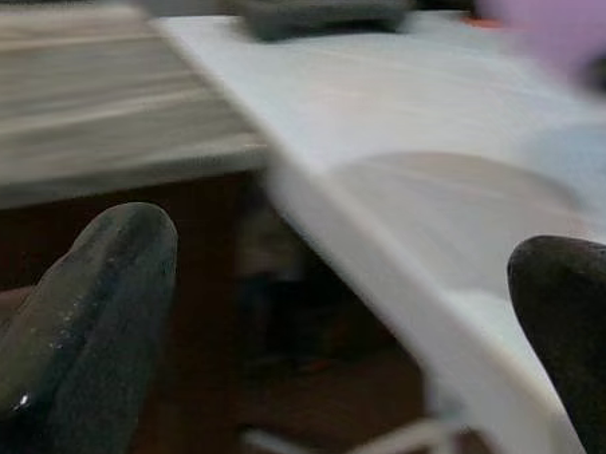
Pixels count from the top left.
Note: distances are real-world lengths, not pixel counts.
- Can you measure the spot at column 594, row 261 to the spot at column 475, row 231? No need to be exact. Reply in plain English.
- It comes to 190 millimeters.
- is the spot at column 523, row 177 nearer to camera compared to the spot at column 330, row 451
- Yes
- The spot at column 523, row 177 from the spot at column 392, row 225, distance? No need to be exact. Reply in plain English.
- They're about 105 millimeters apart.
